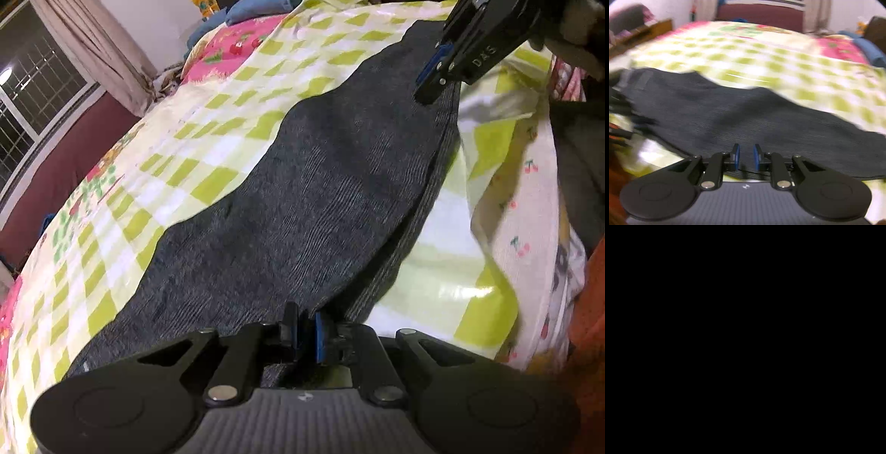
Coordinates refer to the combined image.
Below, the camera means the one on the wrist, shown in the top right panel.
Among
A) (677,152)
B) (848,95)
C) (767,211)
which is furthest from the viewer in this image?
(848,95)

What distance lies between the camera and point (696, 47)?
0.515 meters

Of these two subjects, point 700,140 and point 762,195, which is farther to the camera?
point 700,140

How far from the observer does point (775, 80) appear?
34.4 centimetres

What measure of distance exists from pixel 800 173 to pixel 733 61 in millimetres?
421

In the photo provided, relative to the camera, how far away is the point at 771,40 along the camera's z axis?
644 mm

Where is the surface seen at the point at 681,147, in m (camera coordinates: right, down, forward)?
(-0.109, 0.052, 0.192)

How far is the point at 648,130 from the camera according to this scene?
0.661ft

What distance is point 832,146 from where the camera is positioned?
0.207m

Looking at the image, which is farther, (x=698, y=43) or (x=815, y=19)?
(x=815, y=19)

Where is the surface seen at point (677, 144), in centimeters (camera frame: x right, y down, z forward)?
(-11.7, 4.8, 19.5)

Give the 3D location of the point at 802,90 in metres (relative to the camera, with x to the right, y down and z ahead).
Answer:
(0.161, -0.074, 0.331)

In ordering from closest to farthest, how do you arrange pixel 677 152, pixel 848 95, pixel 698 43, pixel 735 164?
1. pixel 735 164
2. pixel 677 152
3. pixel 848 95
4. pixel 698 43

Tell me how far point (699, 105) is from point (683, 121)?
5.0 cm

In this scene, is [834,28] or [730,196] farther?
[834,28]

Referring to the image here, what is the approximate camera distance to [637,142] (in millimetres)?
187

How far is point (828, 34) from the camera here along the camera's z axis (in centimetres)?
133.9

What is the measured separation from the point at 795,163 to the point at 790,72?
38.5 centimetres

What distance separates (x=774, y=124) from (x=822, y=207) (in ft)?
0.662

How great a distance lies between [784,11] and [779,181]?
2.276 meters

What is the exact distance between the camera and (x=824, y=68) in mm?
455

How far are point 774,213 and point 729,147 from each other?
0.565 ft

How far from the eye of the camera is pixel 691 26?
3.260ft
